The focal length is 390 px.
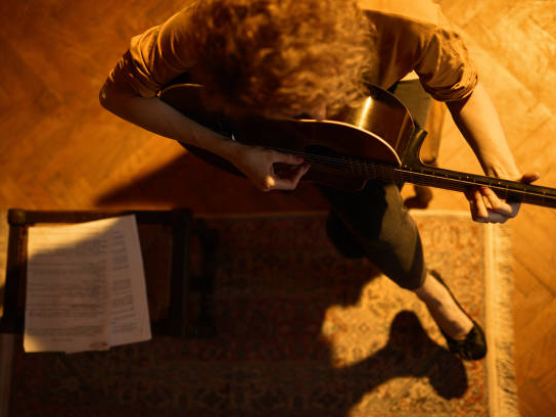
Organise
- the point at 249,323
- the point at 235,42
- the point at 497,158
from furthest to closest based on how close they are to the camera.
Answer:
1. the point at 249,323
2. the point at 497,158
3. the point at 235,42

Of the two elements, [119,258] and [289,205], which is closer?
[119,258]

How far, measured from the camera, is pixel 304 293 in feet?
4.78

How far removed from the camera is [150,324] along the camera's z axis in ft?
3.95

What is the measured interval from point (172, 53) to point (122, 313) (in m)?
0.81

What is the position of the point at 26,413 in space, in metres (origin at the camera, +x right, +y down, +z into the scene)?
(-0.95, 0.77, 1.47)

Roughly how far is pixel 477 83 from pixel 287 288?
0.91 metres

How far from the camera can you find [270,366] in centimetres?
142

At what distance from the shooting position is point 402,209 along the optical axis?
42.6 inches

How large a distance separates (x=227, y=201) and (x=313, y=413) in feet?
2.73

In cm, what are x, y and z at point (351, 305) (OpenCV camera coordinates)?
(26, 35, 142)

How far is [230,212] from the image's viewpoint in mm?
1557

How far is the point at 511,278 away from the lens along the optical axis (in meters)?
1.40

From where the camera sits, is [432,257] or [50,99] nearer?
[432,257]

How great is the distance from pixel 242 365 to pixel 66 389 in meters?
0.68

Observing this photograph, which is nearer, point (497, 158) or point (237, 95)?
point (237, 95)

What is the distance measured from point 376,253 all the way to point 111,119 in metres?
1.26

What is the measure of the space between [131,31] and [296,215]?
43.1 inches

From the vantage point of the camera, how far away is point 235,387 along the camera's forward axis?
4.66ft

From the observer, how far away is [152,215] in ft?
4.03

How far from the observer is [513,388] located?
4.39 feet

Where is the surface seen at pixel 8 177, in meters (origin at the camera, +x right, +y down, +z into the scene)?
(-1.17, -0.14, 1.69)

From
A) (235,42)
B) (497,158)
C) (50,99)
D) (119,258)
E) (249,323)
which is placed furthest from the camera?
(50,99)
